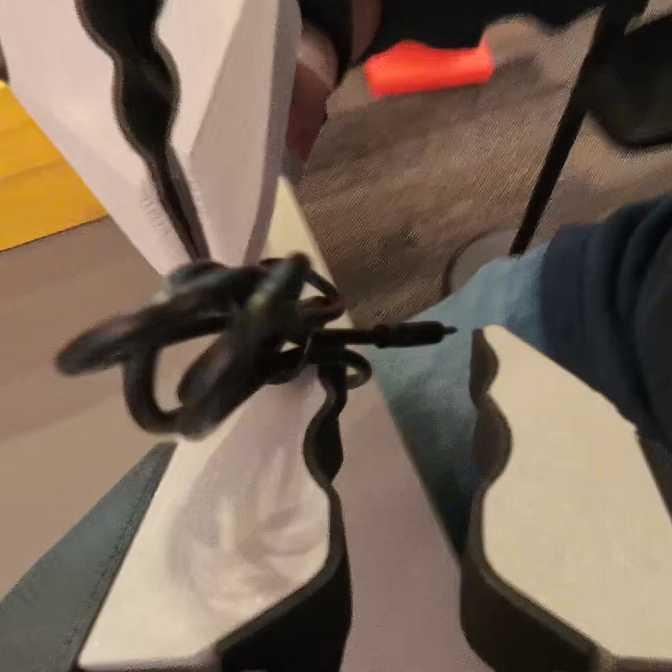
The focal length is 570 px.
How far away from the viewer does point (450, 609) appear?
24.7cm

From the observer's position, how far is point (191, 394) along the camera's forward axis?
9.0cm

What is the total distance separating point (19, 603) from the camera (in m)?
0.071

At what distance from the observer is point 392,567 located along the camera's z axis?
0.260 m

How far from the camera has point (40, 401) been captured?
0.324m

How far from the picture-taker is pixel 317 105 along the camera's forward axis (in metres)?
0.148

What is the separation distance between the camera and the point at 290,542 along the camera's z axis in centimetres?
7.5
